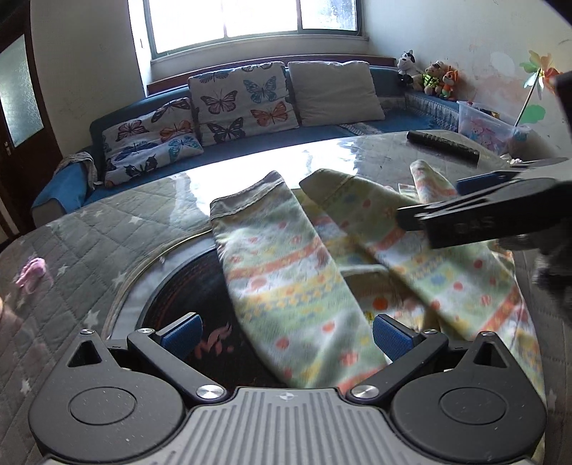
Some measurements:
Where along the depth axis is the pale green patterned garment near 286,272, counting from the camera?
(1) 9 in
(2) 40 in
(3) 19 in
1
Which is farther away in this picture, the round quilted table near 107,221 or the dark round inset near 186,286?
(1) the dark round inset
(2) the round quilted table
2
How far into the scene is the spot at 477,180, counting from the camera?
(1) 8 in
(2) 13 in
1
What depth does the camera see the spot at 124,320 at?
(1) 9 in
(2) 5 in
1
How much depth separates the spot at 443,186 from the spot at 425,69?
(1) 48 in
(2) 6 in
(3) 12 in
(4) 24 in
1
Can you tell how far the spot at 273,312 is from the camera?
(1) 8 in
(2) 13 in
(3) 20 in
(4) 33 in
1
